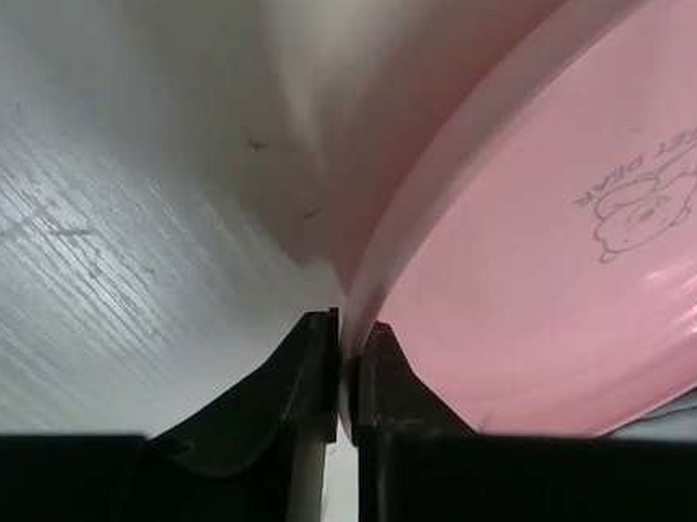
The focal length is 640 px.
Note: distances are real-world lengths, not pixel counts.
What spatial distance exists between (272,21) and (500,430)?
0.498 feet

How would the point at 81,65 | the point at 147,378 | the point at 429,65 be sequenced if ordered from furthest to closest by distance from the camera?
the point at 147,378, the point at 429,65, the point at 81,65

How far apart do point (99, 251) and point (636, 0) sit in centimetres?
11.3

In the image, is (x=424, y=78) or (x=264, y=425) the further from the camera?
(x=424, y=78)

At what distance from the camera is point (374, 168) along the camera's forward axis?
0.139 m

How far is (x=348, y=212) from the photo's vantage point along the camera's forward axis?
0.145 meters

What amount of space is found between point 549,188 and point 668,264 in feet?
0.246

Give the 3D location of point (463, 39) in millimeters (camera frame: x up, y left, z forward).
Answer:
(44, -23, 125)

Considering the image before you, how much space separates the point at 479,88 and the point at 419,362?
0.077 meters

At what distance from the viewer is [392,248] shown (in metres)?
0.135

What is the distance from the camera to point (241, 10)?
0.106 m

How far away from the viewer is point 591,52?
0.117m

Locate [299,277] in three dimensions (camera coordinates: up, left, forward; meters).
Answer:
(-0.004, 0.012, 0.154)

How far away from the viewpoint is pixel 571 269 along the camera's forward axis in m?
0.175

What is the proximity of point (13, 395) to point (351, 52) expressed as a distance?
0.356 ft

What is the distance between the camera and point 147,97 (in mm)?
111

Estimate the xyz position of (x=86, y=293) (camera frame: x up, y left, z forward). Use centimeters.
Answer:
(-0.7, 5.5, 13.5)

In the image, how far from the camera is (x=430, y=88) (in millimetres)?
130

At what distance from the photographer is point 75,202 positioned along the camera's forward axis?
0.394ft

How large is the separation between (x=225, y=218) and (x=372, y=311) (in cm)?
3.7

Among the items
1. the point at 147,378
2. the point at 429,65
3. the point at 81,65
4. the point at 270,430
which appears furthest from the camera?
the point at 147,378

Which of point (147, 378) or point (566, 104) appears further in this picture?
point (147, 378)
